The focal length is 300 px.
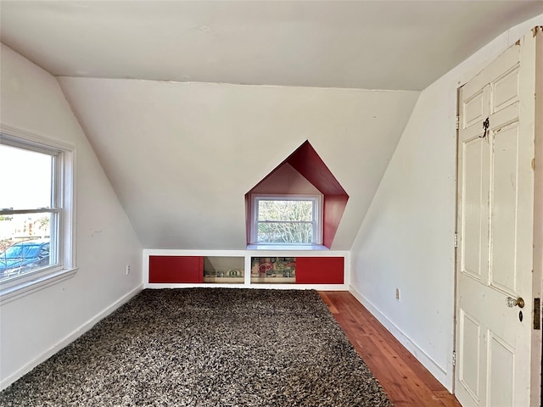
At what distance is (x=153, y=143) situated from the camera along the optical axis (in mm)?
2799

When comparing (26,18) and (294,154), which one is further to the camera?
(294,154)

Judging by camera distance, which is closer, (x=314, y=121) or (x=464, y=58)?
(x=464, y=58)

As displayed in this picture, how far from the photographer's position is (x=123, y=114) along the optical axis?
101 inches

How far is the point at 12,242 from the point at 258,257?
9.20 ft

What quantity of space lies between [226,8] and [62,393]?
2.44 m

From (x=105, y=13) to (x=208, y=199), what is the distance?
209 cm

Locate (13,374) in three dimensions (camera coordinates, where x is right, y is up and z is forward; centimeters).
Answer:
(-169, -112, 195)

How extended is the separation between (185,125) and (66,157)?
100 cm

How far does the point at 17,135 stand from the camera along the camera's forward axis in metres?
1.94

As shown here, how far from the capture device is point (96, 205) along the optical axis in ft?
9.45

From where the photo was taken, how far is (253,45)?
177 cm

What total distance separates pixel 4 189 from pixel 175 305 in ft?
6.79

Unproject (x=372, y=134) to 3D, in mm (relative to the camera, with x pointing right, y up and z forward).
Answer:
(935, 637, 2729)

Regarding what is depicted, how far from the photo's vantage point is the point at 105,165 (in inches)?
117

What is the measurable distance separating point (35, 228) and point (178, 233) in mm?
1754

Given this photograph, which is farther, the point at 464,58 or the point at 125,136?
the point at 125,136

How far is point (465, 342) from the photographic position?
178cm

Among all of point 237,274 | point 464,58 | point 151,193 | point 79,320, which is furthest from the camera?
point 237,274

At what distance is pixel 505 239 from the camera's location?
1.44 m

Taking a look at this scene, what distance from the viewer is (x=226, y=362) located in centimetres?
224

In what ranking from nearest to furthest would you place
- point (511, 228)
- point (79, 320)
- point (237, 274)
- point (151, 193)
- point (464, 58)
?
point (511, 228) → point (464, 58) → point (79, 320) → point (151, 193) → point (237, 274)

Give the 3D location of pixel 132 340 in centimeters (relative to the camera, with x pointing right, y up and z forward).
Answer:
(-121, -119, 257)
